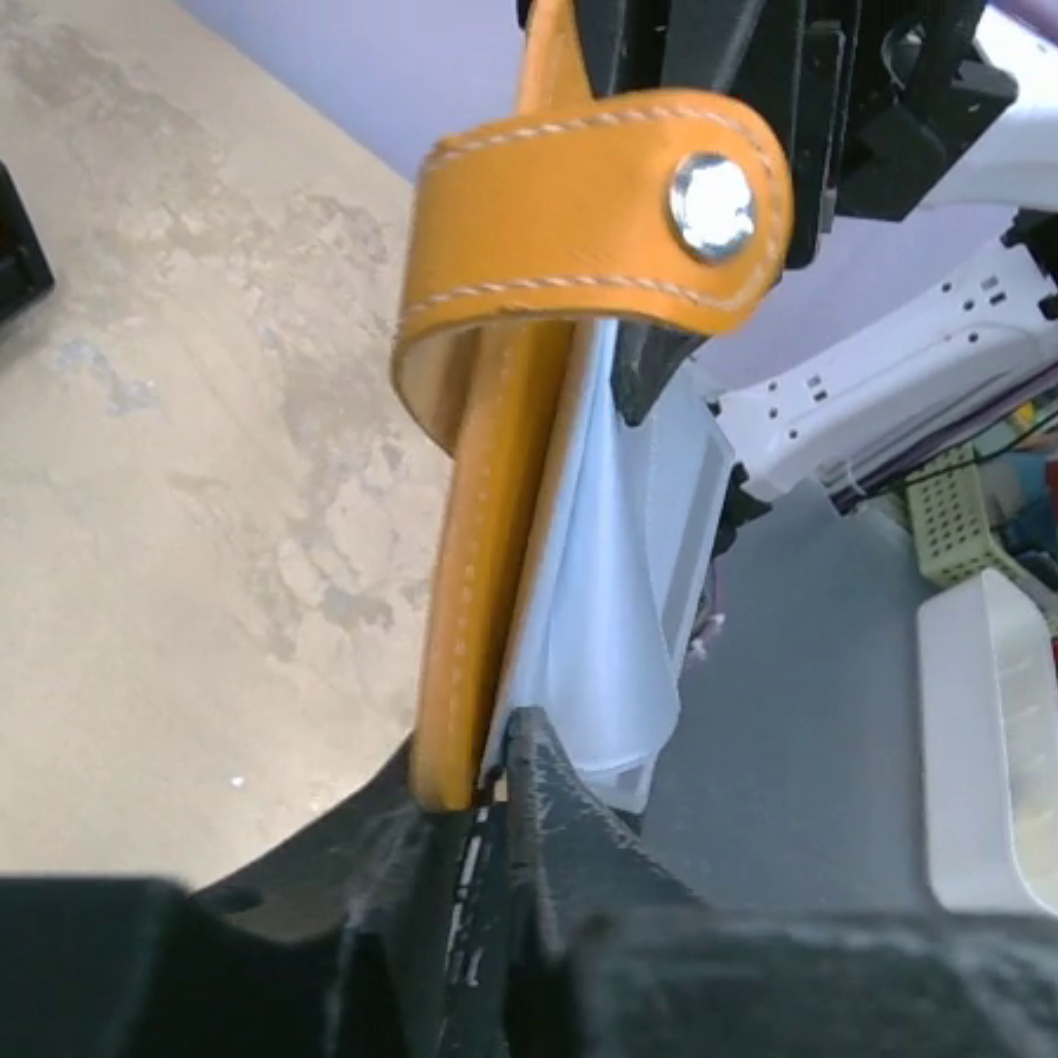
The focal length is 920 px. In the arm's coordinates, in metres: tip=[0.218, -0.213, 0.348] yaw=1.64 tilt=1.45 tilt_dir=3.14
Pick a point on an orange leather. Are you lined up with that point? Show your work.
Orange leather: pixel (540, 206)
Where the gripper would land if it went straight down: (78, 1014)
Offset right in the picture ≈ -0.032 m (measured in the arm's xy plane; from this camera angle, the point appears right of the landing spot)
Offset up in the picture ≈ 0.035 m
Picture right, in the arm's axes = (cos(yaw), sin(yaw)) = (cos(1.64), sin(1.64)) = (-0.069, 0.998)
Picture up, in the arm's axes = (-sin(yaw), cos(yaw)) = (-0.998, -0.069)
Move = offset right · picture right + offset up · picture up = -0.032 · (-0.069, 0.998) + 0.035 · (-0.998, -0.069) = (-0.033, -0.034) m
Goal = tip + move = (0.218, -0.213) + (-0.033, -0.034) = (0.185, -0.247) m
Distance to move = √((-0.033)² + (-0.034)²) = 0.047 m
Lined up (within 0.02 m)? 0.047 ≥ 0.02, so no
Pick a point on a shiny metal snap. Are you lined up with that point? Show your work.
Shiny metal snap: pixel (708, 189)
Where the gripper would land if it went straight down: (78, 1014)
Offset right in the picture ≈ -0.018 m (measured in the arm's xy plane; from this camera angle, the point appears right of the landing spot)
Offset up in the picture ≈ 0.033 m
Picture right, in the arm's axes = (cos(yaw), sin(yaw)) = (cos(1.64), sin(1.64)) = (-0.069, 0.998)
Picture up, in the arm's axes = (-sin(yaw), cos(yaw)) = (-0.998, -0.069)
Move = offset right · picture right + offset up · picture up = -0.018 · (-0.069, 0.998) + 0.033 · (-0.998, -0.069) = (-0.032, -0.020) m
Goal = tip + move = (0.218, -0.213) + (-0.032, -0.020) = (0.186, -0.233) m
Distance to move = √((-0.032)² + (-0.020)²) = 0.038 m
Lined up (within 0.02 m)? 0.038 ≥ 0.02, so no
